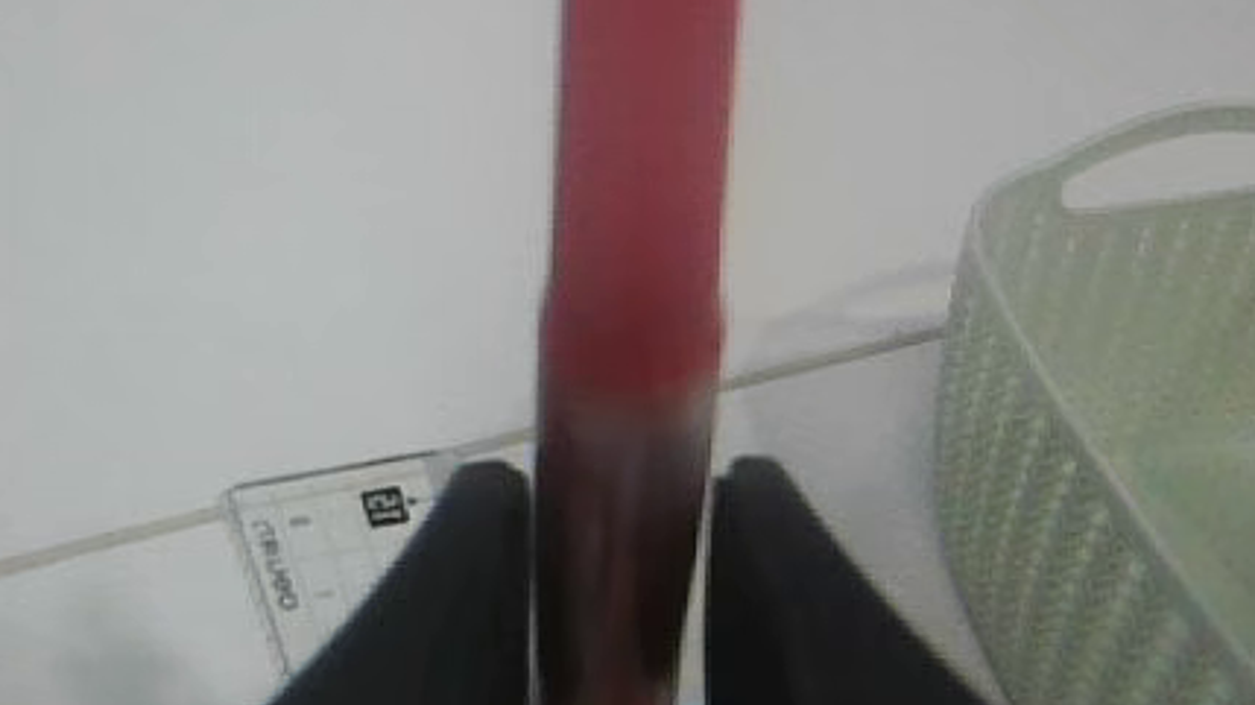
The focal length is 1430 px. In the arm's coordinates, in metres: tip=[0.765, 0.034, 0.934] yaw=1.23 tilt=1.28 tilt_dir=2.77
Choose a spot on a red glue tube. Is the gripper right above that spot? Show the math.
Red glue tube: at (639, 258)
Going straight down, the gripper lands at: (622, 558)
Offset right in the image ~ -0.002 m
Offset up in the image ~ 0.000 m
Image right, in the arm's axes = (cos(yaw), sin(yaw)) = (cos(1.23), sin(1.23)) = (0.334, 0.942)
Image up, in the arm's axes = (-sin(yaw), cos(yaw)) = (-0.942, 0.334)
Move = offset right * image right + offset up * image up = -0.002 * (0.334, 0.942) + 0.000 * (-0.942, 0.334) = (-0.001, -0.002) m
Target = tip + move = (0.765, 0.034) + (-0.001, -0.002) = (0.764, 0.032) m
Length of the move = sqrt((-0.001)**2 + (-0.002)**2) = 0.002 m
Lined up (within 0.02 m)? 0.002 < 0.02, so yes
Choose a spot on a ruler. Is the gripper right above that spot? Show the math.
Ruler: at (343, 536)
Going straight down, the gripper lands at: (622, 558)
Offset right in the image ~ -0.043 m
Offset up in the image ~ 0.143 m
Image right, in the arm's axes = (cos(yaw), sin(yaw)) = (cos(1.23), sin(1.23)) = (0.334, 0.942)
Image up, in the arm's axes = (-sin(yaw), cos(yaw)) = (-0.942, 0.334)
Move = offset right * image right + offset up * image up = -0.043 * (0.334, 0.942) + 0.143 * (-0.942, 0.334) = (-0.149, 0.007) m
Target = tip + move = (0.765, 0.034) + (-0.149, 0.007) = (0.616, 0.041) m
Length of the move = sqrt((-0.149)**2 + 0.007**2) = 0.149 m
Lined up (within 0.02 m)? 0.149 >= 0.02, so no
